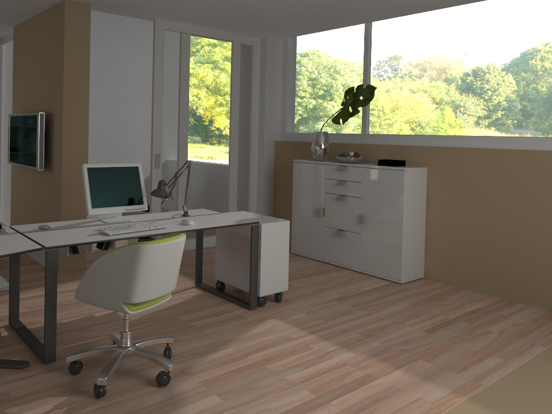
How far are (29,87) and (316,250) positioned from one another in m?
3.70

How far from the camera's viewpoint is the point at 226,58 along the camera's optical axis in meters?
6.08

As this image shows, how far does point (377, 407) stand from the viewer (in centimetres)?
273

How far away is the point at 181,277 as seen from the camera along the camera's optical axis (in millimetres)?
4934

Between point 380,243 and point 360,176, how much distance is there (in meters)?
0.68

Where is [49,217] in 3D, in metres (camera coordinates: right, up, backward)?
(-2.31, -0.10, -5.20)

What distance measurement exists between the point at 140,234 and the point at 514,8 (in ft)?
12.0

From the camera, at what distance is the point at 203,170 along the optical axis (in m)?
6.07

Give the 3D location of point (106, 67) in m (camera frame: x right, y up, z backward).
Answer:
(-2.71, 2.22, -7.87)

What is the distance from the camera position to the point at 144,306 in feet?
9.20

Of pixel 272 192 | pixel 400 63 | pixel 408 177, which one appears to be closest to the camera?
pixel 408 177

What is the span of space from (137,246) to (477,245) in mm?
3260

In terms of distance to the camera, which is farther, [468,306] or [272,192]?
[272,192]

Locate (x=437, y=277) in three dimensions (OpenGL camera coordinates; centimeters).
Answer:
(156, -67, -503)

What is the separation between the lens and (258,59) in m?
6.44

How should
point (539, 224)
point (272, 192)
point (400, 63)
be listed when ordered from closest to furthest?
1. point (539, 224)
2. point (400, 63)
3. point (272, 192)

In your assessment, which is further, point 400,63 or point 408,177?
point 400,63

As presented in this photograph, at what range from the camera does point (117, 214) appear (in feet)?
13.1

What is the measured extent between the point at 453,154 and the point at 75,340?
3.53 metres

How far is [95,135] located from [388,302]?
554 cm

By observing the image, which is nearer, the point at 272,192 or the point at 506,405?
the point at 506,405

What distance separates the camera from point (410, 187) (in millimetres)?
4824

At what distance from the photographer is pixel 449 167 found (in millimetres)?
4803
